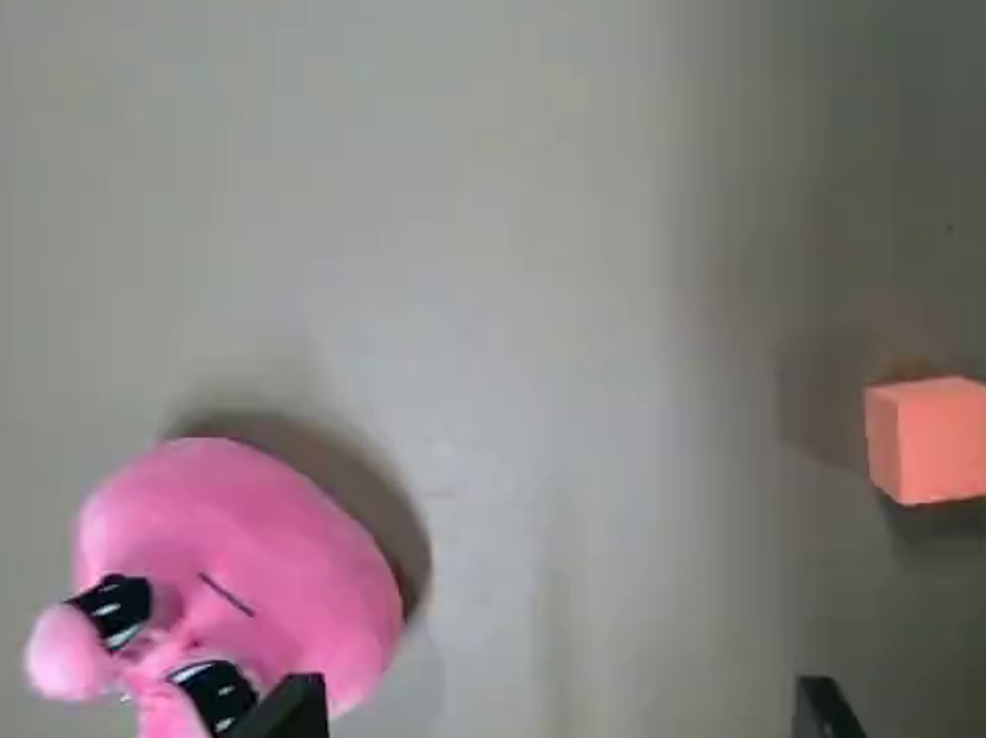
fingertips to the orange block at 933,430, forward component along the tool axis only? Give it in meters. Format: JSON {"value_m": 0.307}
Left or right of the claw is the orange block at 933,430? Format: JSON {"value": "right"}
